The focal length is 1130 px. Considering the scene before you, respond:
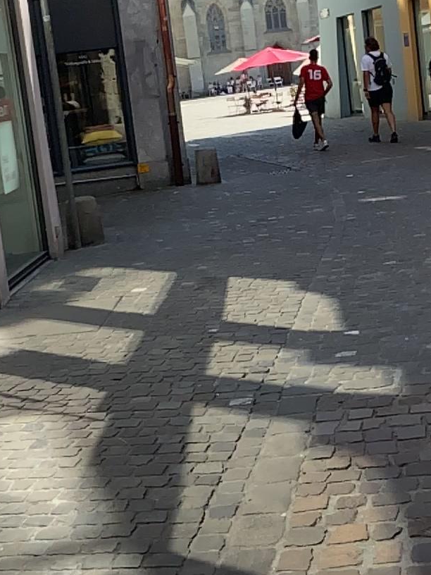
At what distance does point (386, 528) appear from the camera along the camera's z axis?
316 cm

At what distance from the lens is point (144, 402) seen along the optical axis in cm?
470

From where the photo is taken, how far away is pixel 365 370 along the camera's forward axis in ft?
15.5

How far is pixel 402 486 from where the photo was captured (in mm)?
3441

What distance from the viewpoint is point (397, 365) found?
4742 mm

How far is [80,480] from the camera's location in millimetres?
3887

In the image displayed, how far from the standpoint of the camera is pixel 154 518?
350 centimetres
